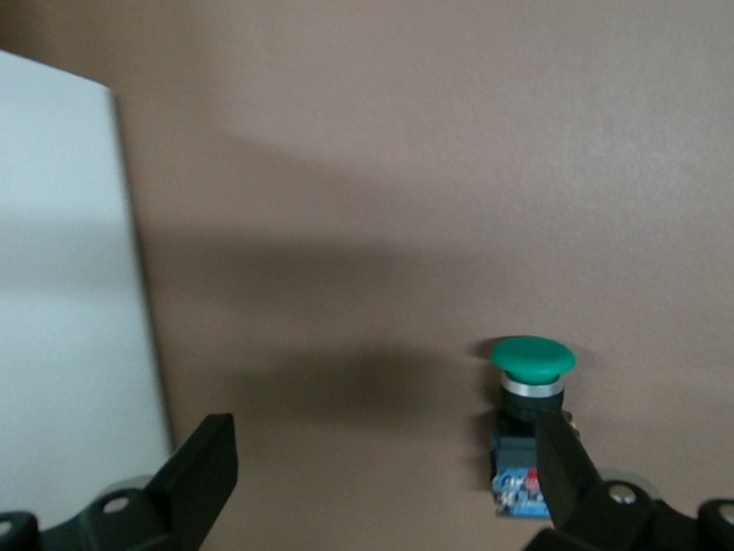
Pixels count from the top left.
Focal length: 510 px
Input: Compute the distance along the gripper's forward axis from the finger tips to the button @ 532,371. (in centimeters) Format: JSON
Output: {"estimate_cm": 6.1}
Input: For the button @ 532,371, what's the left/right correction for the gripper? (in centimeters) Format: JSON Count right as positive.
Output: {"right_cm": 6.1}
